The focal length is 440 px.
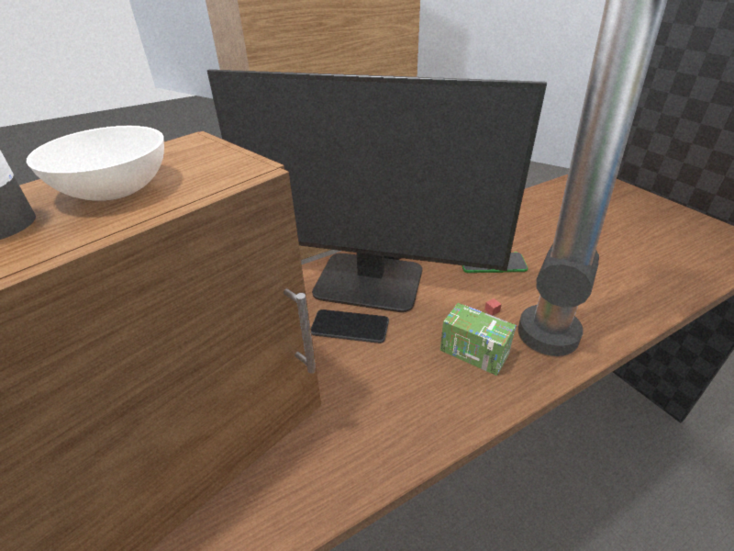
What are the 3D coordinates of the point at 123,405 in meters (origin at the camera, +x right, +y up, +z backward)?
(-0.240, -0.128, -0.432)

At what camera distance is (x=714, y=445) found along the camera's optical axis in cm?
136.6

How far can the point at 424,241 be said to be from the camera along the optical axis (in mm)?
868

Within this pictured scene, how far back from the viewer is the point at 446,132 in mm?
729

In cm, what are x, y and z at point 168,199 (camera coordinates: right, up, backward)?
(-19.0, 7.2, -41.9)

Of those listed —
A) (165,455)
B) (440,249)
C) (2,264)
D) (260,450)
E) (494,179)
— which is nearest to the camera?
(2,264)

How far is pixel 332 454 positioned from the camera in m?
0.65

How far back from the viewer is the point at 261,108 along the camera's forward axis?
784 millimetres

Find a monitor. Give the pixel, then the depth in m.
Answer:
(390, 169), 0.793 m

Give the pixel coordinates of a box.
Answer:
(477, 338)

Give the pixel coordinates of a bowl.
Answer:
[96, 155]

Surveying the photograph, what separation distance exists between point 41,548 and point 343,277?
2.155ft

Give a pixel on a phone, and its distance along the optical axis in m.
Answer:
(350,326), 0.849 m

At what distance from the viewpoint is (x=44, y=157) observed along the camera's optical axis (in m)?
0.42

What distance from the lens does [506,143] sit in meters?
0.72

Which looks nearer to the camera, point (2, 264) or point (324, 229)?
point (2, 264)

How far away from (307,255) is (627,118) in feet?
5.83

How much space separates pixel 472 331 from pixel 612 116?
373mm

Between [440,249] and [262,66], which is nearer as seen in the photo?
[440,249]

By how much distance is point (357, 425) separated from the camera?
2.247 ft

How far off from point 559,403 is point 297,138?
2.132 feet
